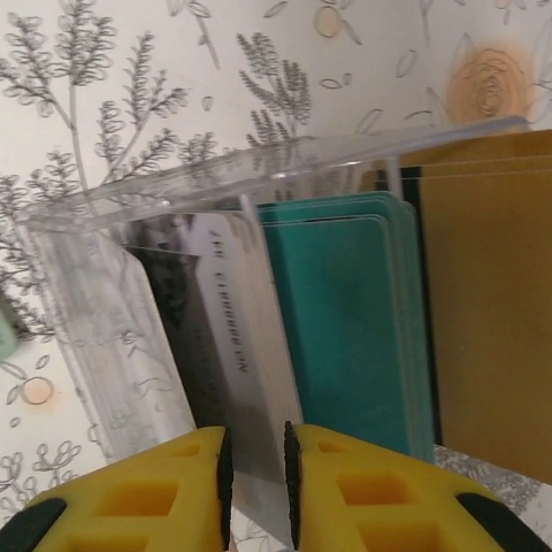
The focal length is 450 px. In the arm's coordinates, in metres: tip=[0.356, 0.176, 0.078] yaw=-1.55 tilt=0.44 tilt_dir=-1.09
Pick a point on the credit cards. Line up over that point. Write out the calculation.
Credit cards: pixel (343, 322)
Going straight down, the gripper lands at: (236, 414)
Gap right in the image ≈ 0.026 m
Gap up in the image ≈ 0.020 m
Image right, in the arm's axes = (cos(yaw), sin(yaw)) = (cos(-1.55), sin(-1.55)) = (0.021, -1.000)
Image up, in the arm's axes = (-sin(yaw), cos(yaw)) = (1.000, 0.021)
Move = gap right × image right + gap up × image up = 0.026 × (0.021, -1.000) + 0.020 × (1.000, 0.021) = (0.021, -0.026) m
New position = tip + move = (0.356, 0.176) + (0.021, -0.026) = (0.377, 0.150) m
Length of the move = √(0.021² + (-0.026)²) = 0.033 m
Lined up before the move (within 0.02 m)? 0.033 ≥ 0.02, so no
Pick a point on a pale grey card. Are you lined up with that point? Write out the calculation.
Pale grey card: pixel (244, 344)
Going straight down, the gripper lands at: (236, 414)
Gap right in the image ≈ 0.001 m
Gap up in the image ≈ 0.019 m
Image right, in the arm's axes = (cos(yaw), sin(yaw)) = (cos(-1.55), sin(-1.55)) = (0.021, -1.000)
Image up, in the arm's axes = (-sin(yaw), cos(yaw)) = (1.000, 0.021)
Move = gap right × image right + gap up × image up = 0.001 × (0.021, -1.000) + 0.019 × (1.000, 0.021) = (0.019, -0.001) m
New position = tip + move = (0.356, 0.176) + (0.019, -0.001) = (0.375, 0.175) m
Length of the move = √(0.019² + (-0.001)²) = 0.019 m
Lined up (within 0.02 m)? 0.019 < 0.02, so yes
